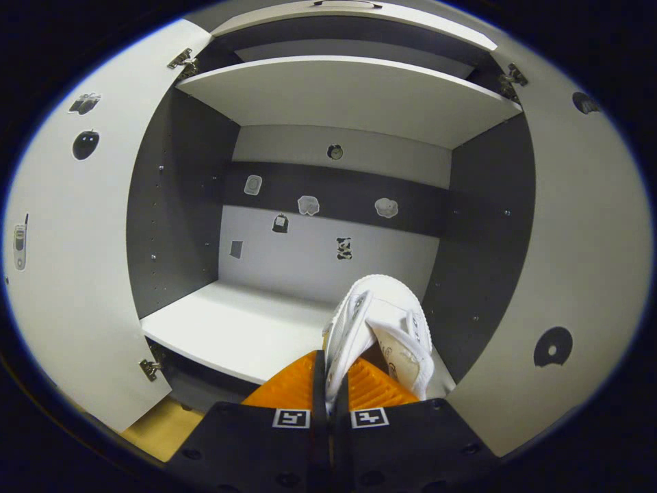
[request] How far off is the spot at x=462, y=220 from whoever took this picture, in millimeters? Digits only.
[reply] 329
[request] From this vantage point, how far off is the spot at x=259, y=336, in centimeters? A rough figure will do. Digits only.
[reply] 30
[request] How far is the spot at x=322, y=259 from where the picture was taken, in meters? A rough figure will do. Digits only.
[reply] 0.46
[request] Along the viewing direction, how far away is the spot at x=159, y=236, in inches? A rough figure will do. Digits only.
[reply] 11
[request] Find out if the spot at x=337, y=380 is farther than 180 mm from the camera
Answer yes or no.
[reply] No.
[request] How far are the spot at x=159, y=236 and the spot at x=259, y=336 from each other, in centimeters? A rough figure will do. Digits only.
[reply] 25
